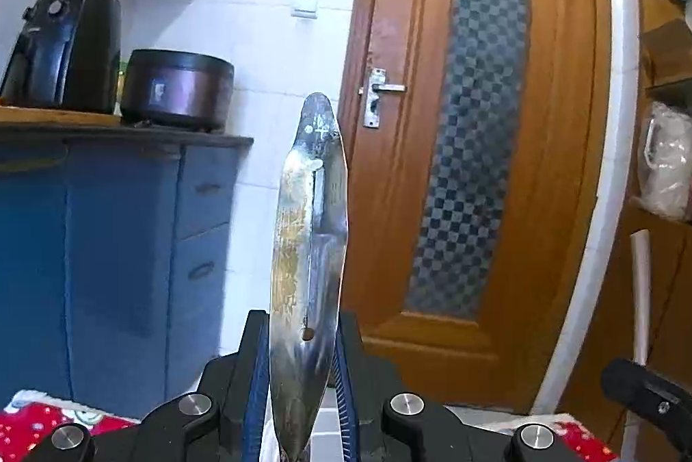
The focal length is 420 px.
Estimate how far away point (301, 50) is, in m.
1.259
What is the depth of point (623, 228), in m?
0.980
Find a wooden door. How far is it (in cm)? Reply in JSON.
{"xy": [478, 115], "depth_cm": 117.7}
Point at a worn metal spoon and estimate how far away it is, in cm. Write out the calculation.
Location: (309, 224)
Endpoints: (269, 361), (330, 366)
Apparent size = sqrt((330 - 269)^2 + (366 - 361)^2) = 61 px
Actual size ≈ 1.6 cm
Distance = focal length * actual size / apparent size = 420 * 1.6 / 61 = 11.0 cm
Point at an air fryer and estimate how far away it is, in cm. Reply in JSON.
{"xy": [65, 53], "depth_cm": 70.1}
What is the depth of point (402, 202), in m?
1.244
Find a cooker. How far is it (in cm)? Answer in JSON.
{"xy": [178, 87], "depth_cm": 102.8}
